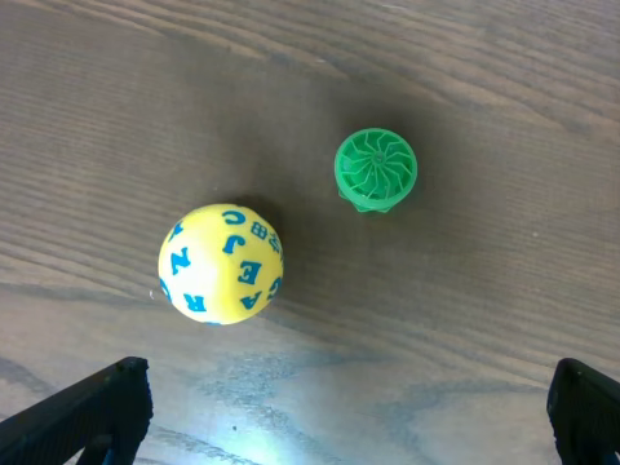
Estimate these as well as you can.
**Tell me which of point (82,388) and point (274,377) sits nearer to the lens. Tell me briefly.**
Looks like point (82,388).

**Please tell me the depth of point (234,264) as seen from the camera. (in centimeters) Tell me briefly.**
Depth: 20.8 cm.

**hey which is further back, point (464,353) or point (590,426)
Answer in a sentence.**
Point (464,353) is deeper.

